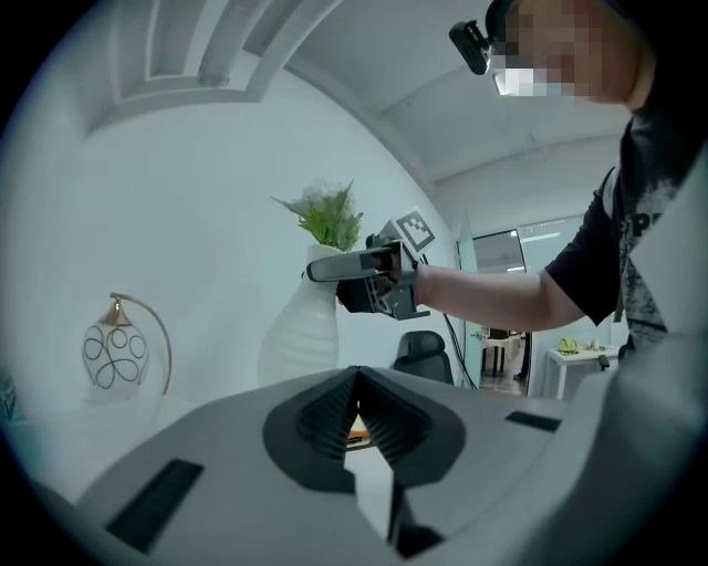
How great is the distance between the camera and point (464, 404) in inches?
2.14

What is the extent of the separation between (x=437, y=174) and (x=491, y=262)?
2074mm

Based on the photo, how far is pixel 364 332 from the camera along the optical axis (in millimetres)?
775

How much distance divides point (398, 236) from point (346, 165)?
96.3cm

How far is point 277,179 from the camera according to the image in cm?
58.7

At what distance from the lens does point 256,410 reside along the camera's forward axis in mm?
53

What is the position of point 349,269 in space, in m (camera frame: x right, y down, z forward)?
(-0.007, -0.018, 0.207)

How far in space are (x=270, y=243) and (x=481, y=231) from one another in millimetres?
3418

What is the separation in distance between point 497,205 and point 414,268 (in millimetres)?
3607

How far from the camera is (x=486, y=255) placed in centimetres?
278.9

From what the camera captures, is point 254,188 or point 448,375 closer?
point 254,188

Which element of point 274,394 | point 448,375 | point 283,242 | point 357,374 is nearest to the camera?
point 274,394

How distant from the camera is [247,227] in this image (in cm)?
49.3

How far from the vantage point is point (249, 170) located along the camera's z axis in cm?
51.1

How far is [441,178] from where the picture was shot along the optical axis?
2.860 meters

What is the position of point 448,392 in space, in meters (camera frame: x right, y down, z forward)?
(0.046, 0.053, 0.066)

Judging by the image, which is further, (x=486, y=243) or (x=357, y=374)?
(x=486, y=243)

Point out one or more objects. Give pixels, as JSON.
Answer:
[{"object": "vase", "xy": [295, 343]}, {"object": "flowers", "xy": [326, 216]}]
